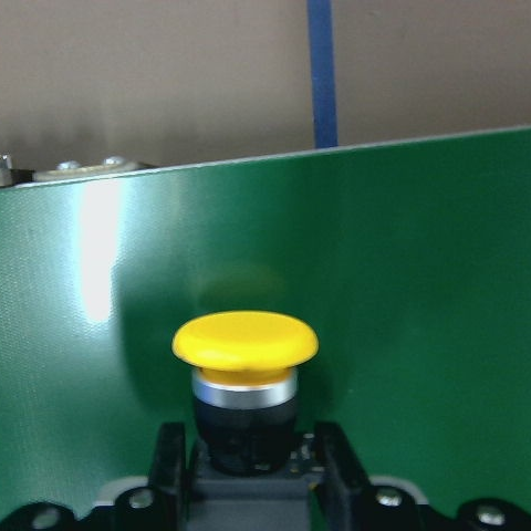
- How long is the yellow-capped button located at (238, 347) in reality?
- ~4.2 cm
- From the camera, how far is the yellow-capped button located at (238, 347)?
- ~14.2 cm
